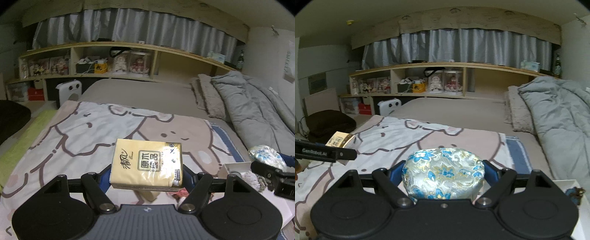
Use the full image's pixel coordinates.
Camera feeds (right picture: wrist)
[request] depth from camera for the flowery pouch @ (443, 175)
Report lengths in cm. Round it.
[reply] 10
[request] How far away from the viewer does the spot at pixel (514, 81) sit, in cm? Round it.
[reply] 117
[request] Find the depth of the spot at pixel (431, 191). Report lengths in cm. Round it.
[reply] 9
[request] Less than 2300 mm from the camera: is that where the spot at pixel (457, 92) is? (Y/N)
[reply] Y
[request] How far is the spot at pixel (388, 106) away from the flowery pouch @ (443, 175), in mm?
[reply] 1189
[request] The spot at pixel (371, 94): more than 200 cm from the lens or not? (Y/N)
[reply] N
